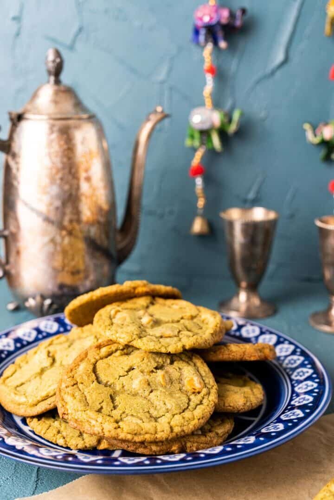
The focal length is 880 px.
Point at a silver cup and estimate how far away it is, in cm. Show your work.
Location: (248, 258)
Edge pixels: (246, 316), (250, 208)
Size in the image = √((250 - 246)² + (316 - 208)²) = 108 px
True size ≈ 8.3 cm
Distance from the camera = focal length · true size / size in the image = 880 · 8.3 / 108 = 67.6 cm
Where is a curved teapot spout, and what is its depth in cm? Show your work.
Location: (136, 185)
Edge pixels: (121, 262), (157, 106)
Size in the image = √((157 - 121)² + (262 - 106)²) = 160 px
True size ≈ 12.3 cm
Distance from the camera = focal length · true size / size in the image = 880 · 12.3 / 160 = 67.7 cm
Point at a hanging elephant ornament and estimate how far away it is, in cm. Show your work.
Location: (210, 127)
Edge pixels: (186, 138), (241, 113)
Size in the image = √((241 - 186)² + (138 - 113)²) = 60 px
True size ≈ 5.0 cm
Distance from the camera = focal length · true size / size in the image = 880 · 5.0 / 60 = 73.3 cm
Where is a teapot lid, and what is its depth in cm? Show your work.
Location: (54, 95)
Edge pixels: (49, 48), (57, 118)
Size in the image = √((57 - 49)² + (118 - 48)²) = 70 px
True size ≈ 5.0 cm
Distance from the camera = focal length · true size / size in the image = 880 · 5.0 / 70 = 62.9 cm
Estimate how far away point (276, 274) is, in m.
0.761
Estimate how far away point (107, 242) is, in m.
0.660
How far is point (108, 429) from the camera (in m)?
0.472
